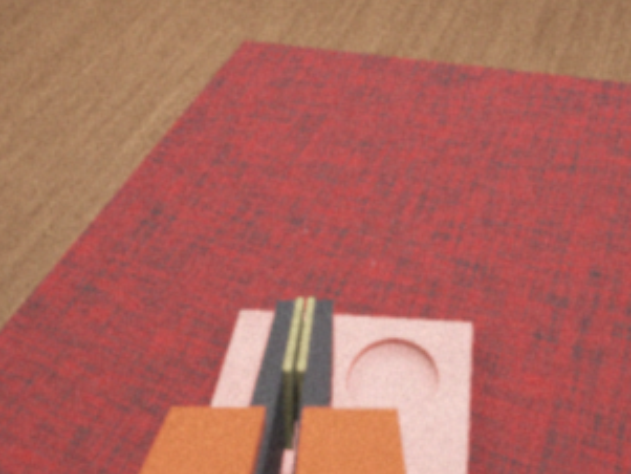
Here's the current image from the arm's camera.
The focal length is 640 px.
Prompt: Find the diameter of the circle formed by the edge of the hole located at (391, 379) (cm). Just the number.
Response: 3.3

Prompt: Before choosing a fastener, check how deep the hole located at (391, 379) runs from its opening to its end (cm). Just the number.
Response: 0.4

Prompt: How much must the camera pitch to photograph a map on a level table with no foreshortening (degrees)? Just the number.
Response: 41

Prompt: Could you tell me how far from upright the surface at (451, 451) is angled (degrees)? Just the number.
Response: 90

